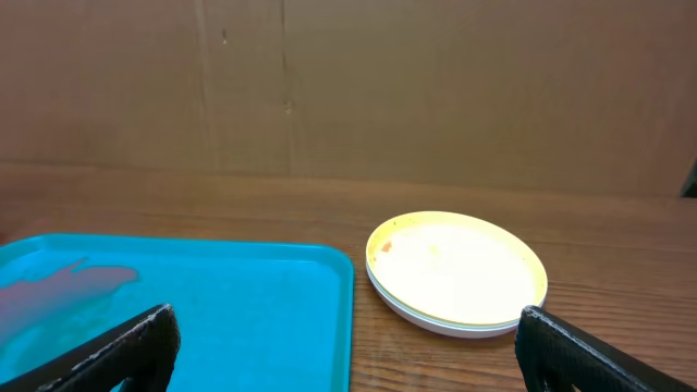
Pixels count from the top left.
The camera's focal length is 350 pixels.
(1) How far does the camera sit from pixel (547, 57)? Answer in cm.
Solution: approximately 53.0 cm
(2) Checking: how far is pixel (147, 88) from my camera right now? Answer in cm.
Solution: approximately 62.0 cm
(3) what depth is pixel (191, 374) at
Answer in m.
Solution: approximately 0.279 m
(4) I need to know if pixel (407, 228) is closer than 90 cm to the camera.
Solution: yes
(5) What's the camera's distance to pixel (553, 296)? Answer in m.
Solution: approximately 0.366 m
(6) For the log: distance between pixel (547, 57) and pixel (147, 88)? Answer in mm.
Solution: approximately 662 mm
